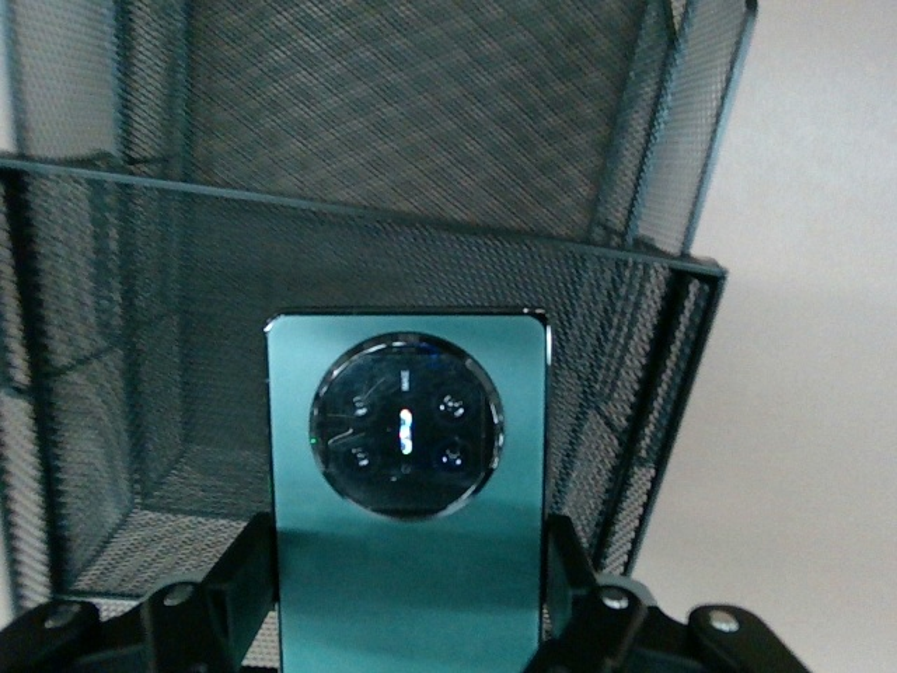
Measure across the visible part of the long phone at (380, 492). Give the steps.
Physical size: about 6.8 cm
Edge pixels: (274, 492), (543, 492)
Size in the image = 543 - 274 = 269 px
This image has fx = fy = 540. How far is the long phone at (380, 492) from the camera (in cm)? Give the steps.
Depth = focal length * physical size / size in the image = 540 * 6.8 / 269 = 13.7 cm
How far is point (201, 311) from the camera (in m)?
0.325
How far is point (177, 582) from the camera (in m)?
0.117
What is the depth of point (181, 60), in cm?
28.1
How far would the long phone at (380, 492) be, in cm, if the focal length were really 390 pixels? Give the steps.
Depth = focal length * physical size / size in the image = 390 * 6.8 / 269 = 9.9 cm
